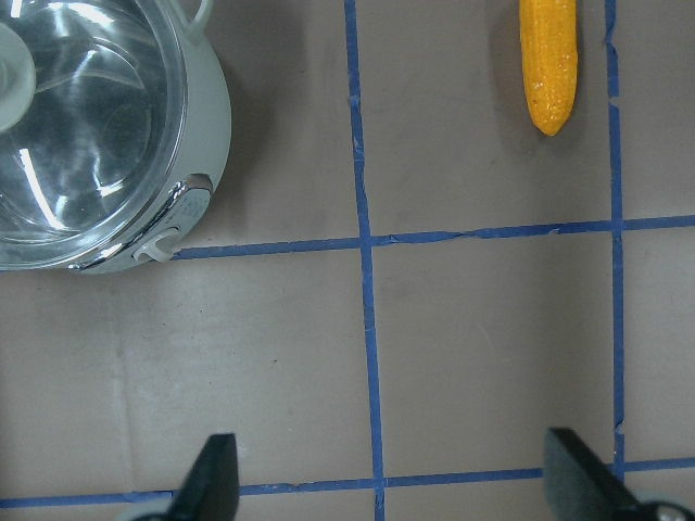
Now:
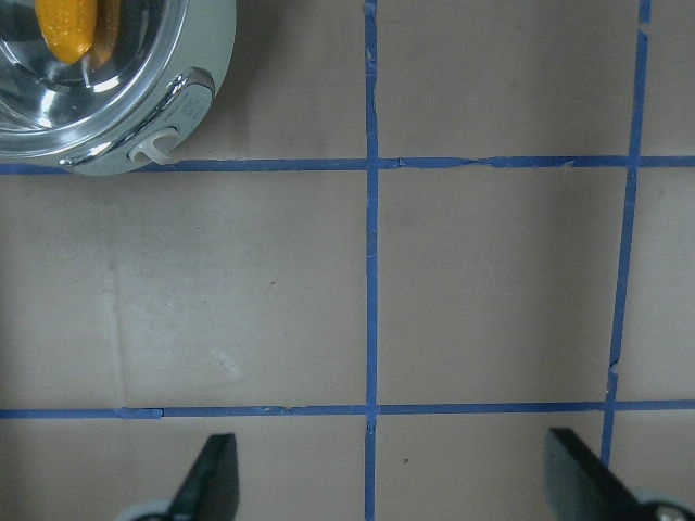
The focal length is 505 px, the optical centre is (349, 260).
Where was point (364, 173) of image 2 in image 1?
[357, 250]
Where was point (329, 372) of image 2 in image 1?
[335, 447]
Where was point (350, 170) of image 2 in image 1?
[343, 249]
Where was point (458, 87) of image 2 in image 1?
[442, 166]
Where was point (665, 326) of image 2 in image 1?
[665, 383]
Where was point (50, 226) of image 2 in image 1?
[61, 317]
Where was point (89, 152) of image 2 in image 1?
[96, 257]
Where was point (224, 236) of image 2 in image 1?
[226, 317]
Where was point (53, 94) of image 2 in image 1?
[64, 199]
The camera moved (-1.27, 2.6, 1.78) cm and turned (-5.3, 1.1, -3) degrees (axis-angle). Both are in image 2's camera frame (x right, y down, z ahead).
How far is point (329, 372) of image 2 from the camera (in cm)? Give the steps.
Same point in image 1: (335, 447)
Lens distortion: small
Without the rotation = (335, 447) rotated by (5.3, -1.1, 3) degrees = (318, 394)
Disparity in y = 394 − 372 = 22 px
Pixels from centre = 394 − 260 = 134 px
Depth = (focal length × move down − pixels from centre × move ahead) ÷ disparity = (505 × 2.6 − 134 × 1.78) ÷ 22 = (1313 − 238.52) ÷ 22 = 1074.48 ÷ 22 = 48.8 cm
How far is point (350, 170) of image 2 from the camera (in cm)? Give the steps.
Same point in image 1: (343, 249)
Lens distortion: small
Without the rotation = (343, 249) rotated by (5.3, -1.1, 3) degrees = (335, 201)
Disparity in y = 201 − 170 = 31 px
Pixels from centre = 201 − 260 = -59 px
Depth = (focal length × move down − pixels from centre × move ahead) ÷ disparity = (505 × 2.6 − (-59) × 1.78) ÷ 31 = (1313 − (-105.02)) ÷ 31 = 1418.02 ÷ 31 = 45.7 cm
